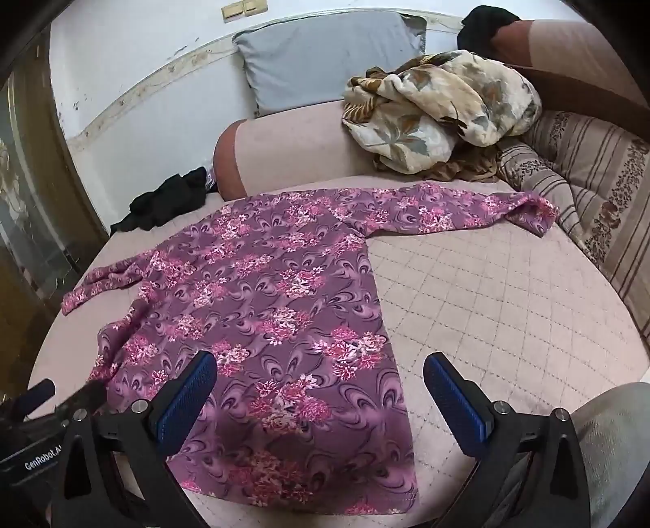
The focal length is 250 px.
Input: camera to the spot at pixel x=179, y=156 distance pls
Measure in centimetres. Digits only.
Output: 84.0
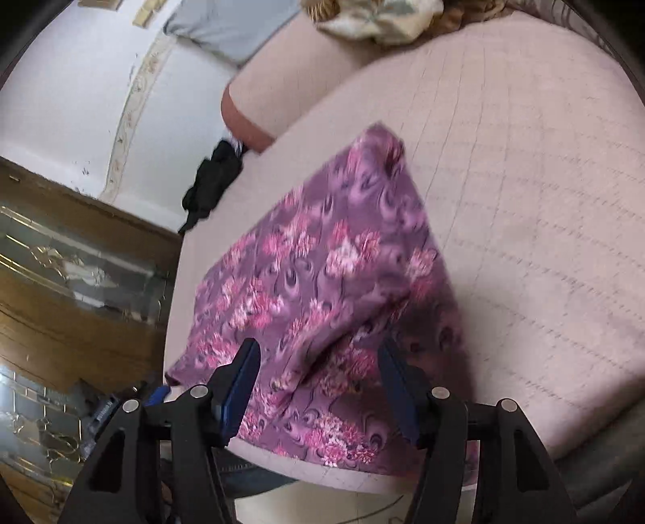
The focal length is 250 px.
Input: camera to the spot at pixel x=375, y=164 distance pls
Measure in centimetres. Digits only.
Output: 21.6
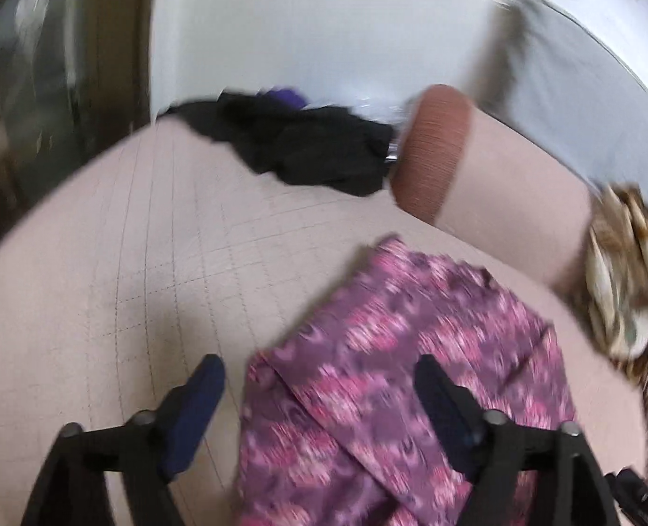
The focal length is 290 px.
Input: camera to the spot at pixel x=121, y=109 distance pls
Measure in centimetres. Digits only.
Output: 64.6
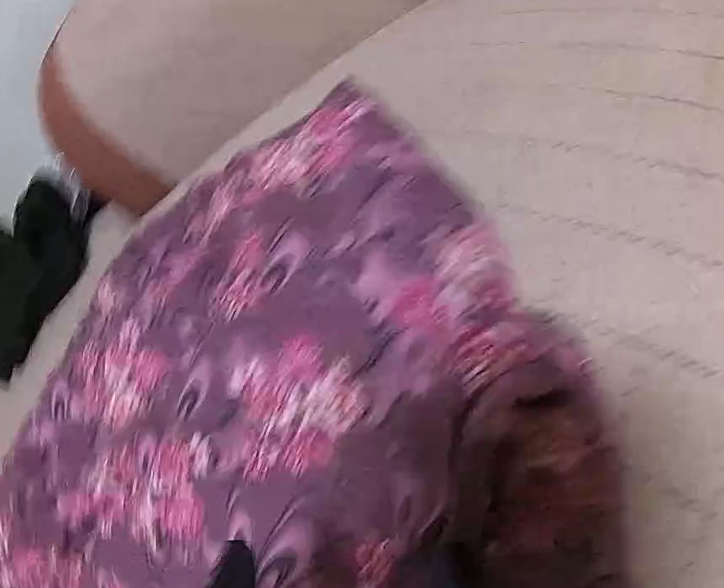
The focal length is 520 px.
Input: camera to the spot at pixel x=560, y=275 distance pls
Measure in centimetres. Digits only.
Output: 16.5
